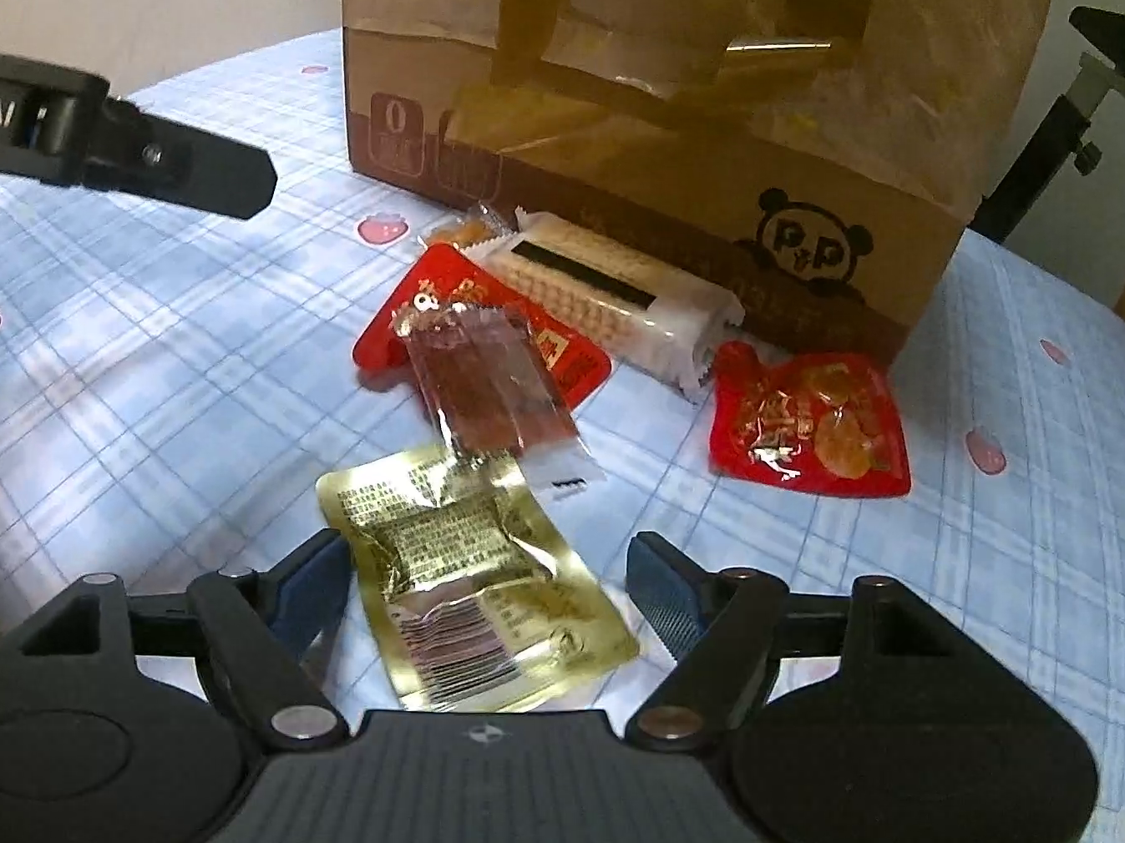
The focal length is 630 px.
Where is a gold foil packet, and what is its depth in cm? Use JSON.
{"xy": [483, 588], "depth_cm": 13.6}
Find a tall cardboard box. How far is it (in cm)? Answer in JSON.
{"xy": [659, 46], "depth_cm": 19.3}
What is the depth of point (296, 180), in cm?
31.8
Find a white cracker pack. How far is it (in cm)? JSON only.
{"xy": [609, 305], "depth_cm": 22.3}
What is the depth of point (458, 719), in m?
0.058
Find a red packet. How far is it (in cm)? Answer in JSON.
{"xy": [450, 296], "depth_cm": 22.5}
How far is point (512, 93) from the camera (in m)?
0.241
